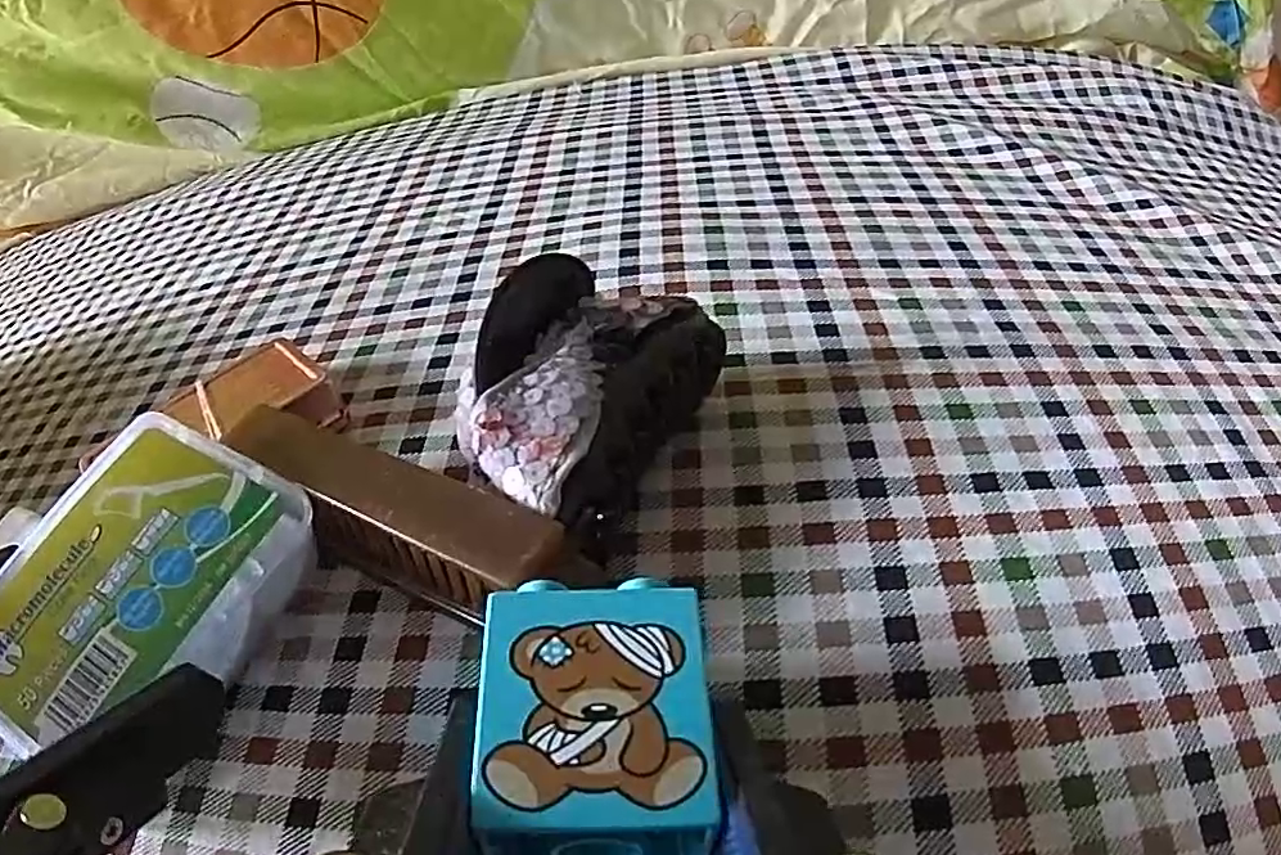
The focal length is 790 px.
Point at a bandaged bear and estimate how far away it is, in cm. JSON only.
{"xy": [591, 733], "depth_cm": 10.0}
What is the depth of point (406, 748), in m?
0.14
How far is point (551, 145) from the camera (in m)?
0.33
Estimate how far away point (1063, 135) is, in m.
0.29
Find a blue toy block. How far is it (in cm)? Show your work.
Position in the image: (591, 797)
Edges: (476, 737), (713, 737)
Size in pixels = 713 - 476 = 237 px
Physical size ≈ 3.1 cm
Depth = focal length * physical size / size in pixels = 790 * 3.1 / 237 = 10.3 cm
